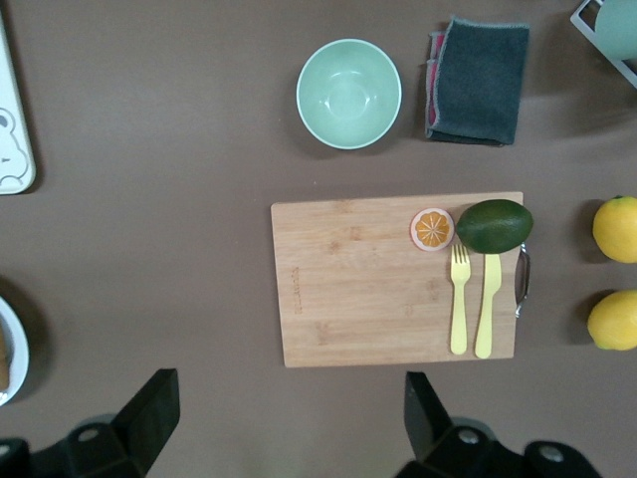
Along the camera's viewing axis, pixel (459,285) is 52 cm out.
The range from the camera to pixel (523,240) is 45 cm.
Checking pixel (357,338) against pixel (445,15), the farther from the camera turns out to be pixel (357,338).
